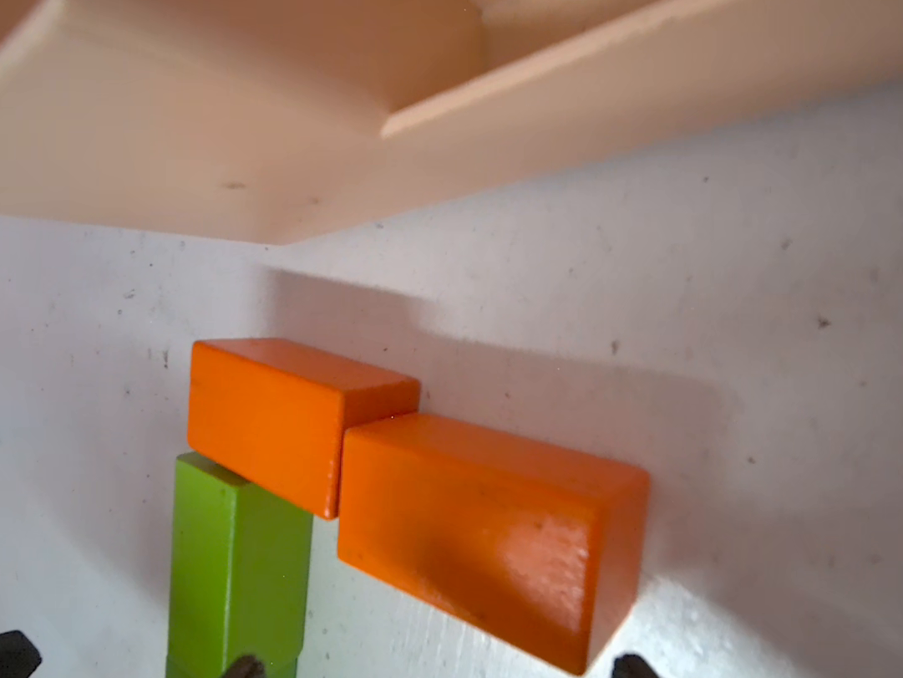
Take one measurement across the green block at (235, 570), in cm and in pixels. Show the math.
Real size ≈ 4.0 cm
Edges: (172, 567), (307, 575)
Size in pixels = √((307 - 172)² + (575 - 567)²) = 135 px
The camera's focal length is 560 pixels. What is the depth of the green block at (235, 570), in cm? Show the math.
Depth = focal length · real size / size in pixels = 560 · 4.0 / 135 = 16.6 cm
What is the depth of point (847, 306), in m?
0.095
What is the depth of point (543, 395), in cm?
12.9
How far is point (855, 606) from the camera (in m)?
0.098
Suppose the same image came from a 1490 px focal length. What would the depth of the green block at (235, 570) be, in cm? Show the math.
Depth = focal length · real size / size in pixels = 1490 · 4.0 / 135 = 44.1 cm
